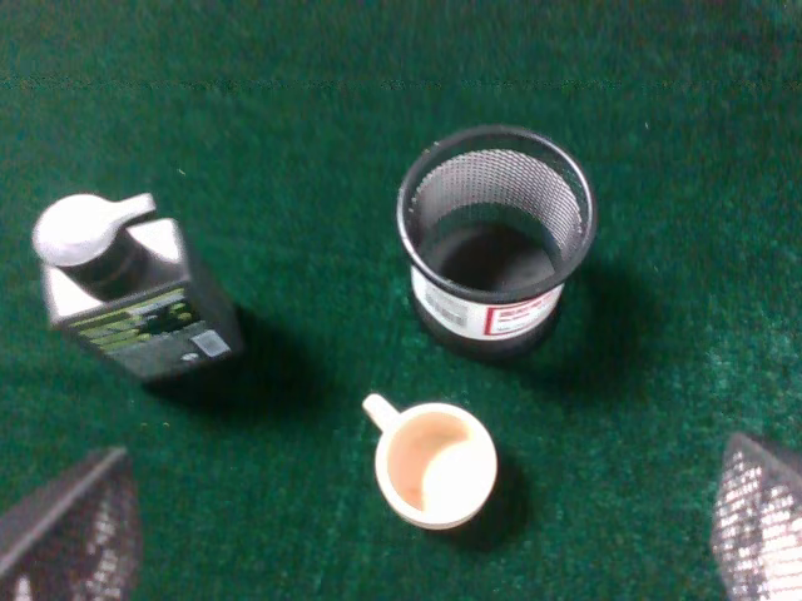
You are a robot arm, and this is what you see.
how far left or right do the fingers have to go to be in line with the pen cup located at (496, 243)
a: right 53mm b: left 53mm
a: right 53mm
Along the approach axis only, how far from the fingertips to the pen cup located at (496, 243)?
a: 157mm b: 79mm c: 314mm
c: 314mm
